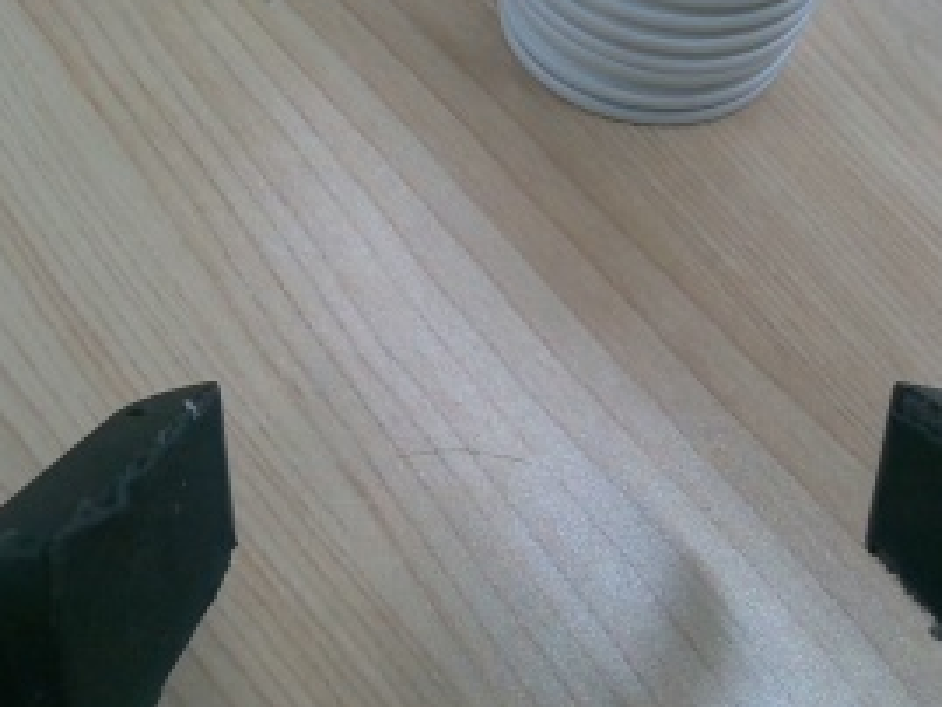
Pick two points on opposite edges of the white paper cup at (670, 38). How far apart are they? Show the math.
True size ≈ 6.3 cm
Opposite edges: (509, 38), (793, 38)
Apparent size = 793 − 509 = 284 px
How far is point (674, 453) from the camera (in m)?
0.142
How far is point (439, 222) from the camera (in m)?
0.161
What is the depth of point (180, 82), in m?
0.174
